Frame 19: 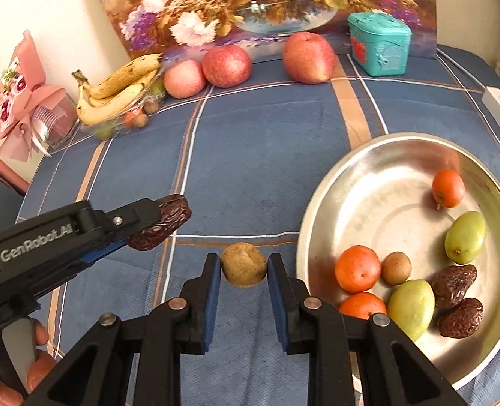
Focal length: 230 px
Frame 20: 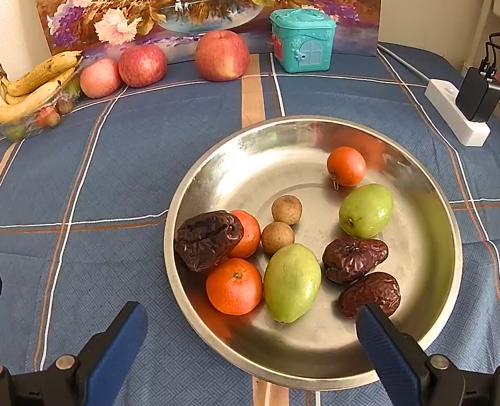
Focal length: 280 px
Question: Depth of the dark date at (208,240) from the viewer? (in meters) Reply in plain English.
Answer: I'd estimate 0.170 m.

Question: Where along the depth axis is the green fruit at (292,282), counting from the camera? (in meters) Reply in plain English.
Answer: The green fruit at (292,282) sits about 0.168 m away.

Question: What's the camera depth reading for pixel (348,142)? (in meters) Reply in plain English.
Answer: Estimated at 0.255 m.

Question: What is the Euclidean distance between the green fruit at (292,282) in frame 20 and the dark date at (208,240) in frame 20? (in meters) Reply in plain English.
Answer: About 0.059 m apart.

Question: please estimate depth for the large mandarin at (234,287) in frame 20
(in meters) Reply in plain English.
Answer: 0.172 m from the camera.

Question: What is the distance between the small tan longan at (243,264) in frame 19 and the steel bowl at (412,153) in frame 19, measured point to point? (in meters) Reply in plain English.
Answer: Roughly 0.192 m.

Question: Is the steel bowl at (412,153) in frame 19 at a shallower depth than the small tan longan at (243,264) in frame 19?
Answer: No

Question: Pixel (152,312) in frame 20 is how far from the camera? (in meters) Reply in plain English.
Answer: I'd estimate 0.194 m.

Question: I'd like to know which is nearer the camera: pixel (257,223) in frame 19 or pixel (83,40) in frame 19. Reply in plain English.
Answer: Pixel (257,223) in frame 19 is in front.

